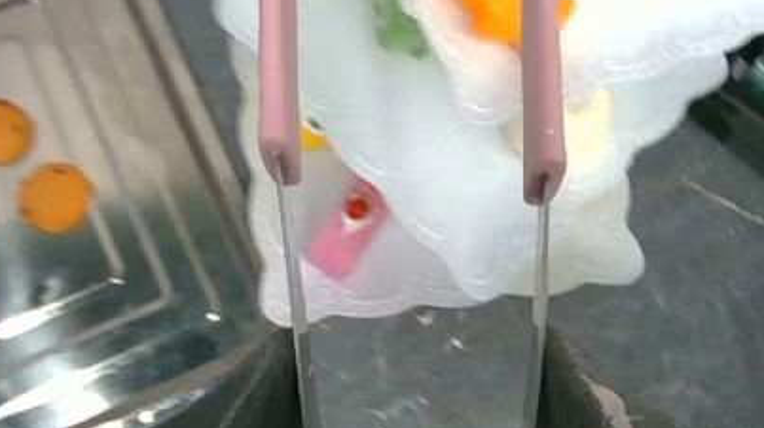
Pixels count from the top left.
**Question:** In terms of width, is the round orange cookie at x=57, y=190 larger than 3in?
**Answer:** No.

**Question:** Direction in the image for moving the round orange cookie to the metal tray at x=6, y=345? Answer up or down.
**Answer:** down

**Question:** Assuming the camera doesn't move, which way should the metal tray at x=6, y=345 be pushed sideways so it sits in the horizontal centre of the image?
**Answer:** right

